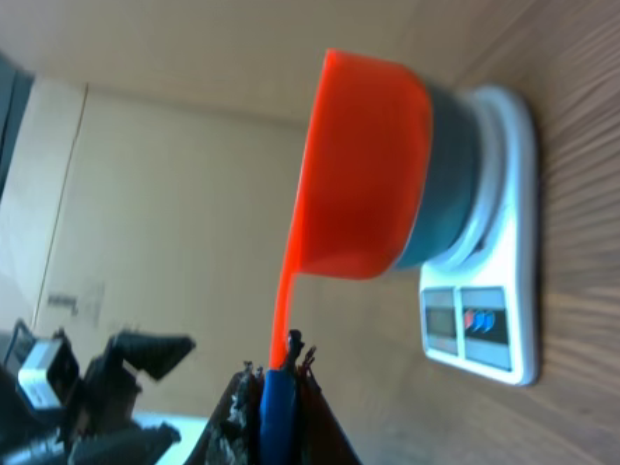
<question>Estimate the camera's range to the spot at 53,228. (in metres) Return JSON.</question>
<answer>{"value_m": 1.123}</answer>
<question>What is the depth value of the spot at 595,460, in metres? Return JSON.</question>
<answer>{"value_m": 0.243}</answer>
<question>What depth does the camera see the spot at 515,335 at, in metres? Return JSON.</question>
<answer>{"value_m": 0.296}</answer>
<question>Can you estimate how far the spot at 515,335 is from the spot at 595,460, in metres? Return JSON.</question>
<answer>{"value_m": 0.077}</answer>
<question>What depth would a depth sensor at the camera report for the spot at 601,399, in metres? Return JSON.</question>
<answer>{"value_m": 0.245}</answer>
<question>distance from camera to the spot at 249,310, in metres? Return JSON.</question>
<answer>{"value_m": 1.162}</answer>
